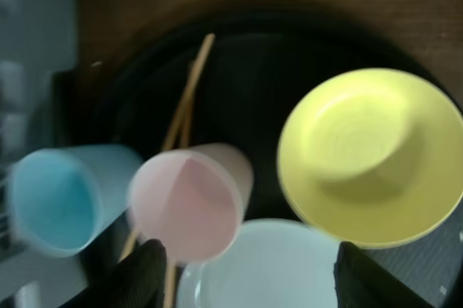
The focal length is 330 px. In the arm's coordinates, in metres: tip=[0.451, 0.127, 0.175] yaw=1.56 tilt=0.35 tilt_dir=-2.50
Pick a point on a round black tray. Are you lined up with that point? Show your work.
Round black tray: pixel (281, 52)
Where the gripper would land: (291, 155)
Gap right in the image ~ -0.013 m
Gap up in the image ~ 0.076 m
Image right, in the arm's axes = (cos(yaw), sin(yaw)) = (cos(1.56), sin(1.56)) = (0.011, 1.000)
Image up, in the arm's axes = (-sin(yaw), cos(yaw)) = (-1.000, 0.011)
Move = gap right * image right + gap up * image up = -0.013 * (0.011, 1.000) + 0.076 * (-1.000, 0.011) = (-0.076, -0.012) m
Target = tip + move = (0.451, 0.127) + (-0.076, -0.012) = (0.375, 0.115) m
Distance to move = sqrt((-0.076)**2 + (-0.012)**2) = 0.077 m
Lined up (within 0.02 m)? 0.077 >= 0.02, so no
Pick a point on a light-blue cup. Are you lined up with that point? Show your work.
Light-blue cup: pixel (70, 182)
Where the gripper would land: (291, 155)
Gap right in the image ~ -0.172 m
Gap up in the image ~ -0.027 m
Image right, in the arm's axes = (cos(yaw), sin(yaw)) = (cos(1.56), sin(1.56)) = (0.011, 1.000)
Image up, in the arm's axes = (-sin(yaw), cos(yaw)) = (-1.000, 0.011)
Move = gap right * image right + gap up * image up = -0.172 * (0.011, 1.000) + (-0.027) * (-1.000, 0.011) = (0.025, -0.172) m
Target = tip + move = (0.451, 0.127) + (0.025, -0.172) = (0.476, -0.045) m
Distance to move = sqrt(0.025**2 + (-0.172)**2) = 0.174 m
Lined up (within 0.02 m)? 0.174 >= 0.02, so no
